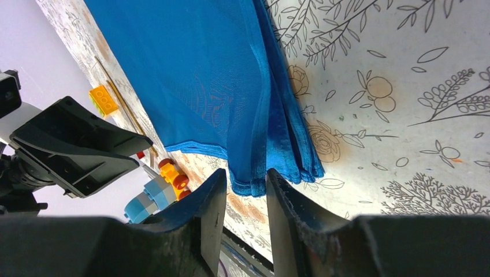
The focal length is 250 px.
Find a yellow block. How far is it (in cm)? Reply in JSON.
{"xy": [106, 106], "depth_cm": 57.5}
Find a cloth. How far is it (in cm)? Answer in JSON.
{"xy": [196, 51], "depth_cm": 18.3}
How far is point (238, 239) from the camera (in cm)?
43.7
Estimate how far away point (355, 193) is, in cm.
14.9
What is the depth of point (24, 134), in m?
0.253
